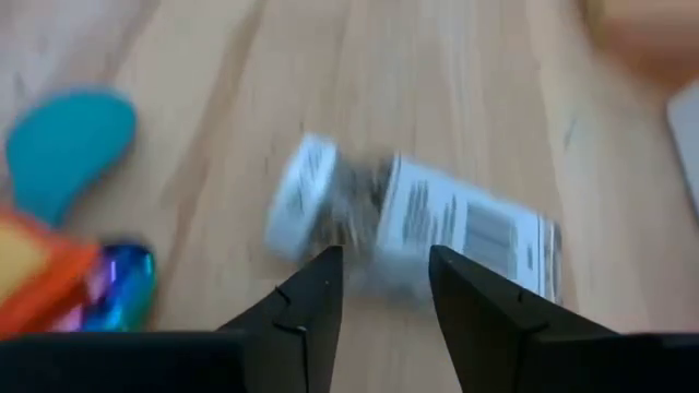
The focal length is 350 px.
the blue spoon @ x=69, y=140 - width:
33 mm.
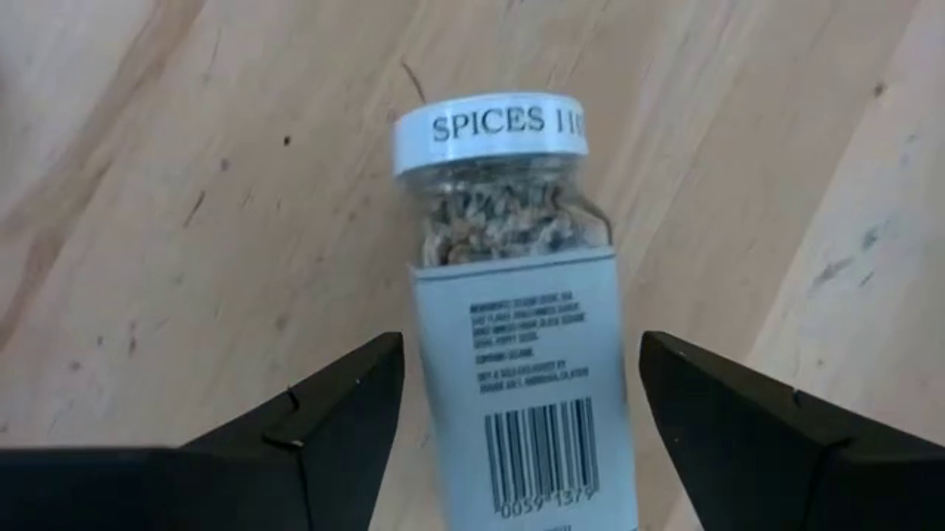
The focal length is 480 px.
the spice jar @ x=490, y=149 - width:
36 mm.
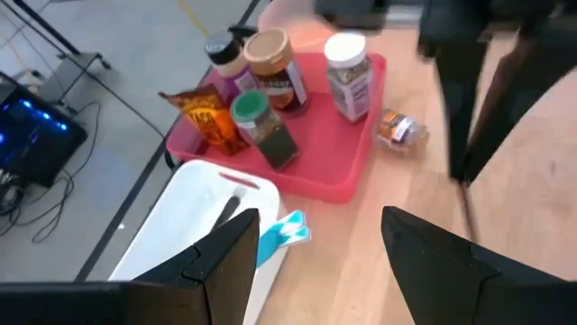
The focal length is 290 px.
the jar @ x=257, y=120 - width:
40 mm.
